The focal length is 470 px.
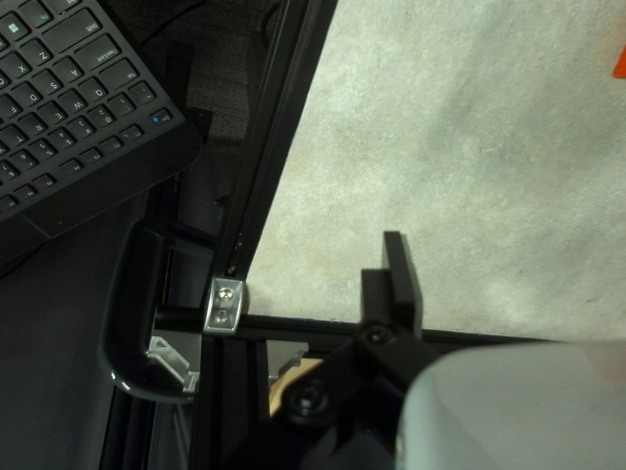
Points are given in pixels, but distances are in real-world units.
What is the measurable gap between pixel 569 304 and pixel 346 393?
32.7 centimetres

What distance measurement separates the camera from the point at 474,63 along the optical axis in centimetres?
21.7

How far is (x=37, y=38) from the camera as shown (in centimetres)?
33.6

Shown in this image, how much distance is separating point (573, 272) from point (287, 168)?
0.232 meters

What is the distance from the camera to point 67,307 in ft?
2.229

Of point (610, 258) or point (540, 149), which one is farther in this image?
point (610, 258)

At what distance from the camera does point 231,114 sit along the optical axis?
112.0 cm

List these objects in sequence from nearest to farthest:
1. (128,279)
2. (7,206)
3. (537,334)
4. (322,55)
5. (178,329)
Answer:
(322,55) → (178,329) → (128,279) → (537,334) → (7,206)

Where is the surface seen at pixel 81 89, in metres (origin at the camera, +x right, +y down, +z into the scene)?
(-0.172, -0.108, 0.360)

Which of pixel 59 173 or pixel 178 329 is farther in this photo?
pixel 59 173

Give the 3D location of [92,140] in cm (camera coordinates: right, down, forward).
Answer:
(-17.6, -7.5, 38.5)

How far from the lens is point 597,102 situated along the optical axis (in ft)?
0.790

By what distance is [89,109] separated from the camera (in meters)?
0.369

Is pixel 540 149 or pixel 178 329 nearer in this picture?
pixel 540 149

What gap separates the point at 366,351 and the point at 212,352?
0.635 ft

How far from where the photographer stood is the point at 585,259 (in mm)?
325

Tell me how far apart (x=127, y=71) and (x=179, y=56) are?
718 millimetres

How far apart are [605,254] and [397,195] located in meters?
0.177

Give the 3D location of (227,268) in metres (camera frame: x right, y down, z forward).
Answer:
(-0.050, 0.020, 0.281)

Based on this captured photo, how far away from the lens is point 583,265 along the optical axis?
1.081 feet

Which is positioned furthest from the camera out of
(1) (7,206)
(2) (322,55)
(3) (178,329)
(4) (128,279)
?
(1) (7,206)

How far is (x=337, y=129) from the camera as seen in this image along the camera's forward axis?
0.757 feet

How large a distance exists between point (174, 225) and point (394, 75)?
10.33 inches
